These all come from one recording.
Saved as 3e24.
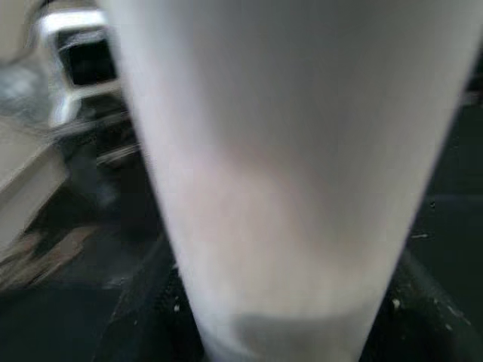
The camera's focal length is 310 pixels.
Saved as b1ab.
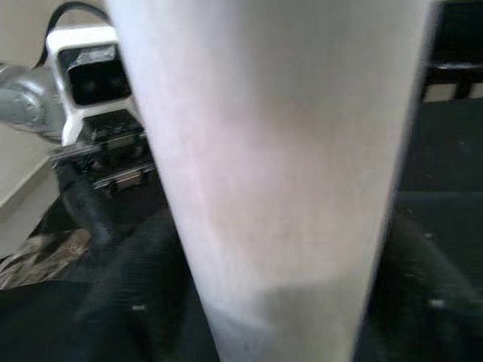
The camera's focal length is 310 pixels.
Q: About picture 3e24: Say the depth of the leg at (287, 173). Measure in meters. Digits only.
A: 0.046
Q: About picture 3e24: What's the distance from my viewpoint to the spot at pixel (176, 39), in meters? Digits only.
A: 0.040
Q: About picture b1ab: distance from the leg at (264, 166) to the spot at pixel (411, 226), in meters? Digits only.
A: 0.042
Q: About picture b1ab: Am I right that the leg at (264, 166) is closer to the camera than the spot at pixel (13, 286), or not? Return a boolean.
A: True
